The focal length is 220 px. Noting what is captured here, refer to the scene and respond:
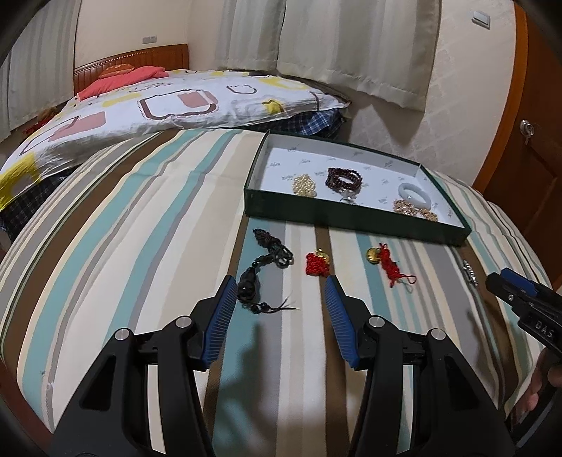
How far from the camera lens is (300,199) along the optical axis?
22.0 centimetres

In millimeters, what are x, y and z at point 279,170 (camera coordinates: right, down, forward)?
(-2, -86, 325)

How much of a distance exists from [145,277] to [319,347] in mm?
158

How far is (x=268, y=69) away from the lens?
1.096 m

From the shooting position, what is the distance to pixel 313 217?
23.5 cm

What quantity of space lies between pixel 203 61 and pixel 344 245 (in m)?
2.485

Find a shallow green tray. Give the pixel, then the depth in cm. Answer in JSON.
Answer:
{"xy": [351, 211], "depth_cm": 22.6}

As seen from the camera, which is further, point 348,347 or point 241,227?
point 241,227

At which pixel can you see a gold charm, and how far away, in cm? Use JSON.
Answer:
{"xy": [318, 265], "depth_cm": 19.1}

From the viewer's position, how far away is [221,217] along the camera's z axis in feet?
0.770

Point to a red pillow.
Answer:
(119, 79)

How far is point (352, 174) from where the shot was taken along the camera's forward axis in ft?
1.098

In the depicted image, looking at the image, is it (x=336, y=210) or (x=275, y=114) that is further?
(x=275, y=114)

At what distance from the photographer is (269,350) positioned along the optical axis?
0.138 meters

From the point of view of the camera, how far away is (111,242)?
0.597ft

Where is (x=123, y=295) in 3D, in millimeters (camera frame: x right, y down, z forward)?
(-138, 60, 145)

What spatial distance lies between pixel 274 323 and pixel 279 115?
0.751 metres

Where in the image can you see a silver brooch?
(470, 272)

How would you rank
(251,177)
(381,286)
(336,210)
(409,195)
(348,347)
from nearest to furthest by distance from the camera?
(348,347) → (381,286) → (336,210) → (251,177) → (409,195)

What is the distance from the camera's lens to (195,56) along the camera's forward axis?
1.745 m

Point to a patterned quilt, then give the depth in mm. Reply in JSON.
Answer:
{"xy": [148, 105], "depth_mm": 502}

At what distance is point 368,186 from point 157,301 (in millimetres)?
330

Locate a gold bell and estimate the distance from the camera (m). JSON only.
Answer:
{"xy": [386, 264], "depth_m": 0.203}
